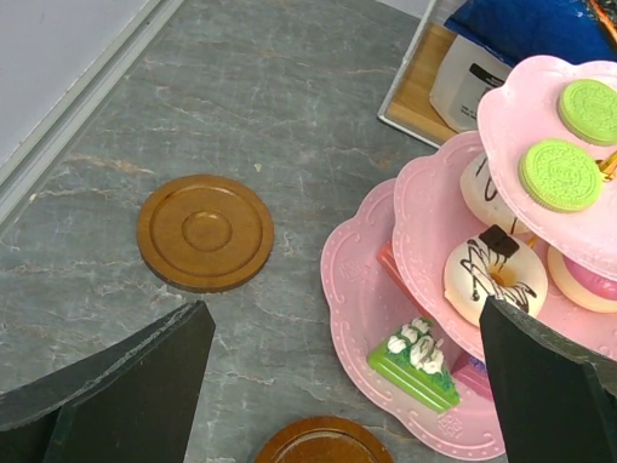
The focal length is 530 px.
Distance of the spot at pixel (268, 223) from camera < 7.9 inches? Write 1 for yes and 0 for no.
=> 0
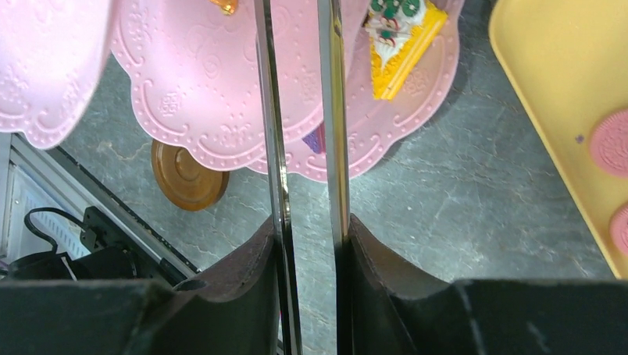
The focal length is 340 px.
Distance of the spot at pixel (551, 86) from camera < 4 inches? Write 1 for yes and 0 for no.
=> 0
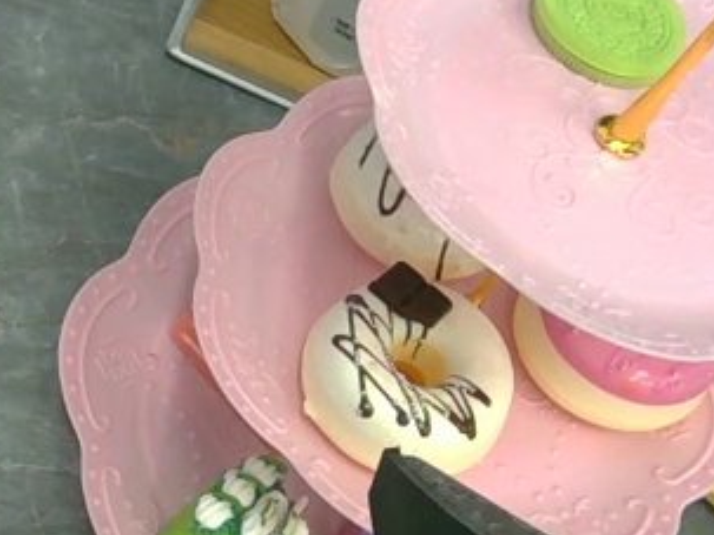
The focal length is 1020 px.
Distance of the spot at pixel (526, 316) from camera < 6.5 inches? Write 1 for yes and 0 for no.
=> 0
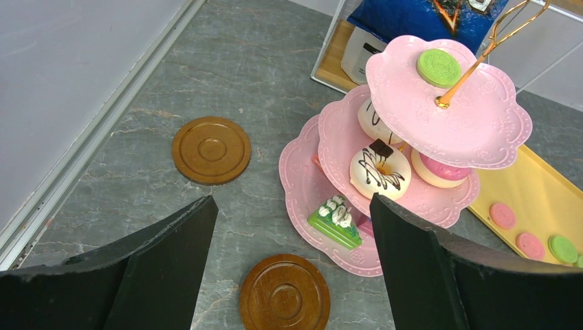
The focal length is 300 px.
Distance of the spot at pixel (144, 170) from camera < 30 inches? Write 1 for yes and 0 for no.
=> 1
